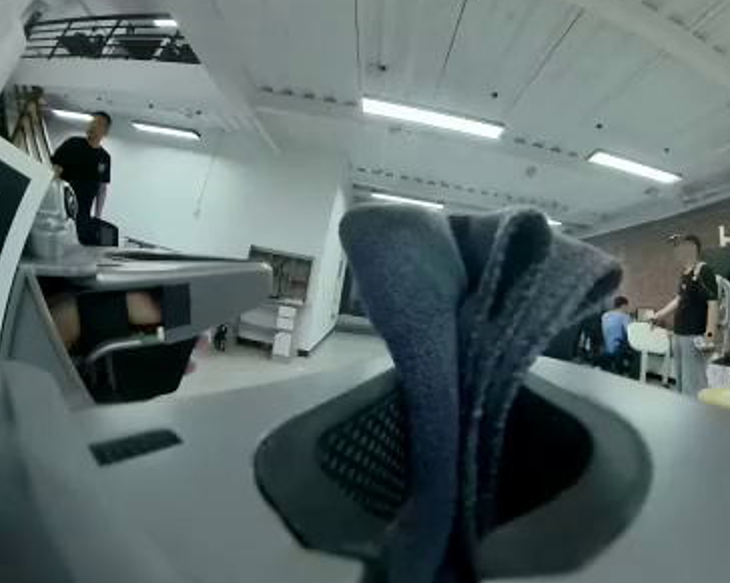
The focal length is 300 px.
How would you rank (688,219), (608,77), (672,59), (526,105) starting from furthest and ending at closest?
1. (688,219)
2. (526,105)
3. (608,77)
4. (672,59)

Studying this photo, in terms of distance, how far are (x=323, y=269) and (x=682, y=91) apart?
4.630 meters

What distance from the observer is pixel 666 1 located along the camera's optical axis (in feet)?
1.974

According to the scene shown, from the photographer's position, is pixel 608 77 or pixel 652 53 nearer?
pixel 652 53

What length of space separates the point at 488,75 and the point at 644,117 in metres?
1.620

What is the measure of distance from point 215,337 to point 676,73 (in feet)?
17.711

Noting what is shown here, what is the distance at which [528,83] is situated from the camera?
5.974ft

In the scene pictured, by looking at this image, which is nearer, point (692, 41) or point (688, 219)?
point (692, 41)

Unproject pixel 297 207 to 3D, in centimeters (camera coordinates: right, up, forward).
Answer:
(-96.9, 112.9, 423.9)

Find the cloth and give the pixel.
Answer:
(456, 299)

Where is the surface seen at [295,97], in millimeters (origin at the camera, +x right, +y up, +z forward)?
(-863, 2011, 2911)

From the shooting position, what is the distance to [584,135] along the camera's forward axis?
2284 mm

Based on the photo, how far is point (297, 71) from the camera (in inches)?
96.85

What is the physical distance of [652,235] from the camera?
10.947 ft

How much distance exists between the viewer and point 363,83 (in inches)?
95.36

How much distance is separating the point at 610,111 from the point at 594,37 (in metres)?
0.991

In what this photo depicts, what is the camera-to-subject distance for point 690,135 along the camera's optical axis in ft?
5.214

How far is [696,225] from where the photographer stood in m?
2.470
